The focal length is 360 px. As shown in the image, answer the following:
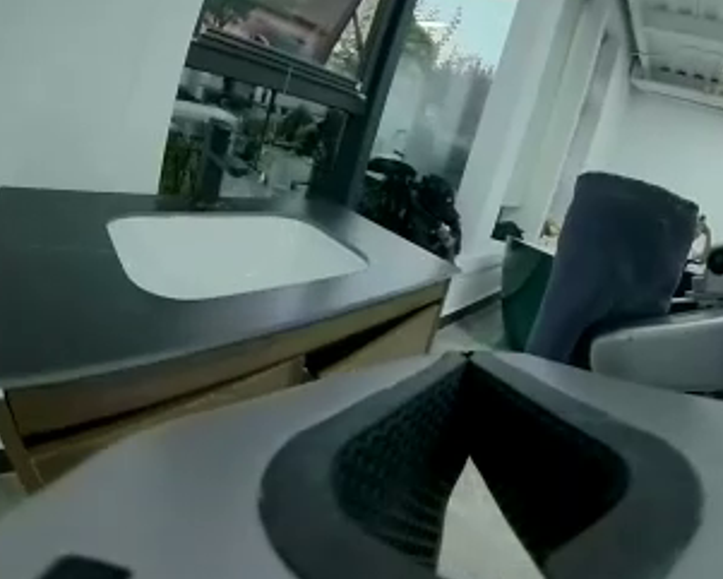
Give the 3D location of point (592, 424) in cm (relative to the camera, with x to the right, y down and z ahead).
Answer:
(4.5, 3.1, 6.7)

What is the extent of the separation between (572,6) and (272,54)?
232.1 centimetres

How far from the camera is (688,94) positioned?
2.380 m

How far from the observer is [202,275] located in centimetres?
59.0

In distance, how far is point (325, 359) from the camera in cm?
62.3

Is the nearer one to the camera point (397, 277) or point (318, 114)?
point (397, 277)

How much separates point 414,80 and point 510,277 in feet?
3.821

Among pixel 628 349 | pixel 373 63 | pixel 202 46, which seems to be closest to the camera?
pixel 628 349

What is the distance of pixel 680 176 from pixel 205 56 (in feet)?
13.781

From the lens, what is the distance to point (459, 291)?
2.033m

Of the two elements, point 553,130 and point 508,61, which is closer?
point 508,61

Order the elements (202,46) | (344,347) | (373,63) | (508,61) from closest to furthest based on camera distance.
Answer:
1. (344,347)
2. (202,46)
3. (373,63)
4. (508,61)

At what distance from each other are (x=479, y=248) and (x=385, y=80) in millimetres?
1149

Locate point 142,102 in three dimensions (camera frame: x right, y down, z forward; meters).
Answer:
(-0.470, -0.344, 0.664)

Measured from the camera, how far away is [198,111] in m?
1.102

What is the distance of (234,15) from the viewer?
92.0 cm

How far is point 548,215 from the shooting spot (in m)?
2.872

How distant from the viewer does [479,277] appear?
2140 mm

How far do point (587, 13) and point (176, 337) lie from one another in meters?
3.219

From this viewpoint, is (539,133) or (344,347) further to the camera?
(539,133)

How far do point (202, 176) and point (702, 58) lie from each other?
14.398 ft

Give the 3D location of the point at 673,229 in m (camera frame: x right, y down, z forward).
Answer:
(0.130, -0.018, 0.117)

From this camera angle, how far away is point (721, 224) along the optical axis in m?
2.528
